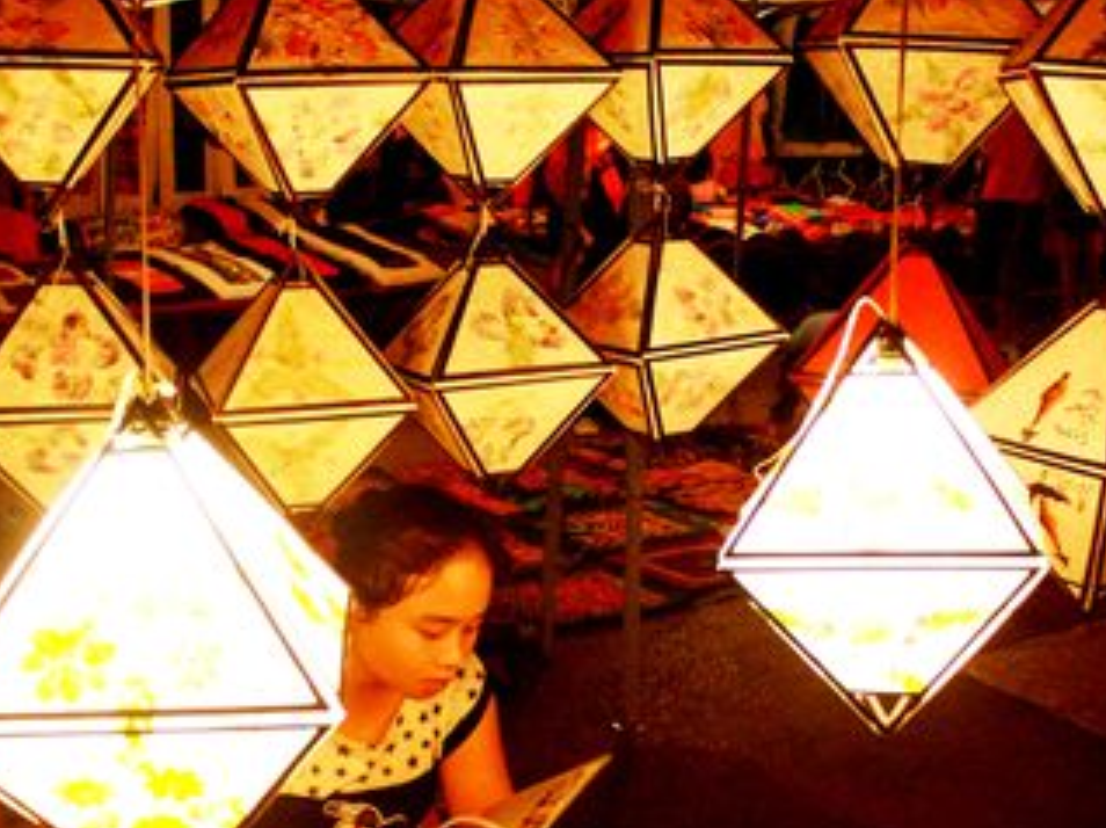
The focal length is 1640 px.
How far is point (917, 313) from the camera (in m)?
2.719
